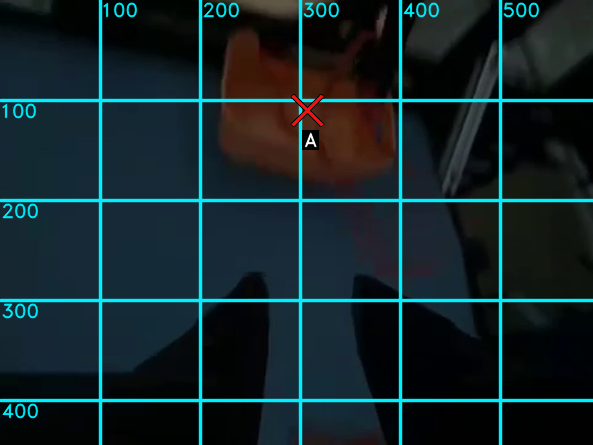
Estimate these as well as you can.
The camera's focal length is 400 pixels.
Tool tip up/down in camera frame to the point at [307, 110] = up
